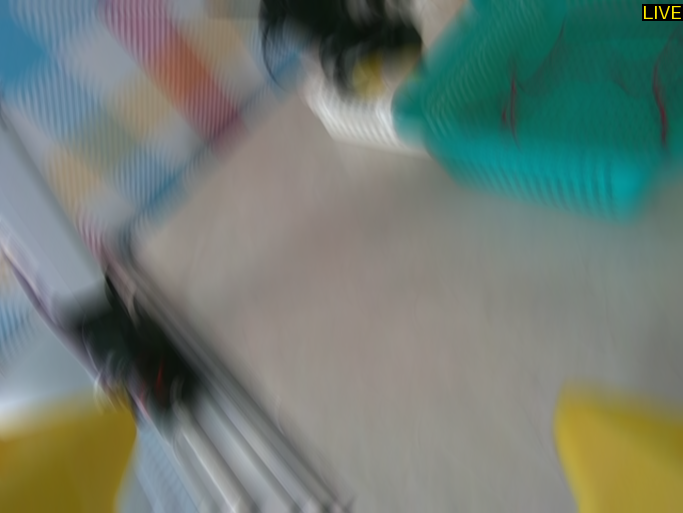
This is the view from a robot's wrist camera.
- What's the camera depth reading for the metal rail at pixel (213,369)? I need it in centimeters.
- 49.2cm
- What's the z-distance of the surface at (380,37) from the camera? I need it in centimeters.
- 45.7cm
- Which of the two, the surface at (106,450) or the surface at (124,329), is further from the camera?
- The surface at (124,329)
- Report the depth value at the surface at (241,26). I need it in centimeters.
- 75.7cm
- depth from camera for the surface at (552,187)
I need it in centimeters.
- 40.1cm
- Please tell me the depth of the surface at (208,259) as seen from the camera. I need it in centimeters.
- 60.6cm
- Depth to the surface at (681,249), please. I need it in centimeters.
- 34.7cm
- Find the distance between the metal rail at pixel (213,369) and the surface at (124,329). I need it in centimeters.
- 10.8cm
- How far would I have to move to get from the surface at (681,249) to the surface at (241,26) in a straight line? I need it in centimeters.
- 74.3cm
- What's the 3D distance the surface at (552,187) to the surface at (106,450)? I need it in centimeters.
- 42.0cm
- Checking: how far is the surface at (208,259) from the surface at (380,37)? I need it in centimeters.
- 36.8cm
